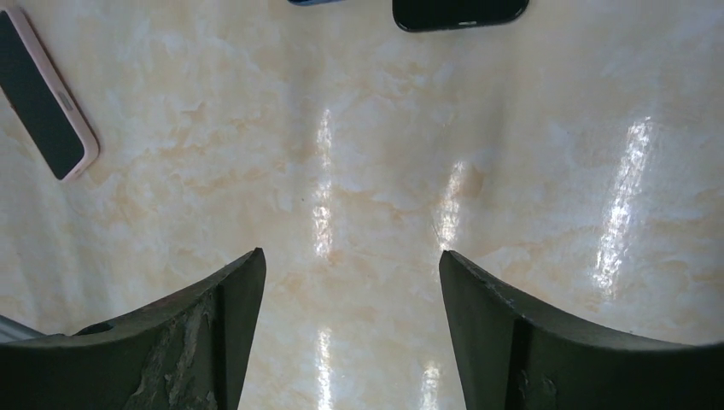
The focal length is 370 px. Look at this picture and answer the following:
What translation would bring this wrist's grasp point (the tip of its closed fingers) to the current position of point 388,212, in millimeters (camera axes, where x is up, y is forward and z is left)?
(17, 99, -21)

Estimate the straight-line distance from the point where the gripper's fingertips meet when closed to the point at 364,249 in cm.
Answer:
11.5

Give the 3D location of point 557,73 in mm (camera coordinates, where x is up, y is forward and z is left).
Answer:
(70, 190, -102)

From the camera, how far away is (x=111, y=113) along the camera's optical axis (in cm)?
32.6

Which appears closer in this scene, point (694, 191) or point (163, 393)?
point (163, 393)

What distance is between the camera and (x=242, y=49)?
0.257 m

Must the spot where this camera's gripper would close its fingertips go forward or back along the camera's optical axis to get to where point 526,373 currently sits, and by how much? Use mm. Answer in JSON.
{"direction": "back", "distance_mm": 75}

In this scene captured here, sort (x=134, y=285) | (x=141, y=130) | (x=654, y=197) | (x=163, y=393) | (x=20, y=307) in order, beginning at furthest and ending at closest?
1. (x=20, y=307)
2. (x=134, y=285)
3. (x=141, y=130)
4. (x=654, y=197)
5. (x=163, y=393)

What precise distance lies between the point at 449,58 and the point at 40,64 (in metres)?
0.361

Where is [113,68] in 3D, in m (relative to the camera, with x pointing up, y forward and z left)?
(0.118, 0.310, 0.212)

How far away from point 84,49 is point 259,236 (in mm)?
228

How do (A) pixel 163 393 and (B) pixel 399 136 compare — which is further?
(B) pixel 399 136

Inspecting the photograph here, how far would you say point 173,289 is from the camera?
0.359 m

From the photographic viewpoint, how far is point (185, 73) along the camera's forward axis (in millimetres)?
282

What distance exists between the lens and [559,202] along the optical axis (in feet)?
0.675

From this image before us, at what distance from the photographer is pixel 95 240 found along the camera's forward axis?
387 mm

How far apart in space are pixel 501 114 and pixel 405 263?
11.3 centimetres

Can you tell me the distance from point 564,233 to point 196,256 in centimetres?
29.4

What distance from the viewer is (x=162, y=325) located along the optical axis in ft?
0.245

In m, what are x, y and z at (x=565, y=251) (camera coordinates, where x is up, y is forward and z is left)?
(-0.025, 0.211, -0.117)

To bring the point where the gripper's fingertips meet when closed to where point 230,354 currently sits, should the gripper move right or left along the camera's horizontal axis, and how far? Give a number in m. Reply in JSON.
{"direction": "left", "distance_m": 0.034}

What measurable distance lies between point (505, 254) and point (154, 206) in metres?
0.301

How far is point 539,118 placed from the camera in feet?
0.652

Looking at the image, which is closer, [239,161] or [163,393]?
[163,393]

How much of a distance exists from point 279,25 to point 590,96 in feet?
0.625

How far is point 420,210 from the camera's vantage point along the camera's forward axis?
9.40 inches

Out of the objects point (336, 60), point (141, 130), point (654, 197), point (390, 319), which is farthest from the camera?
point (141, 130)
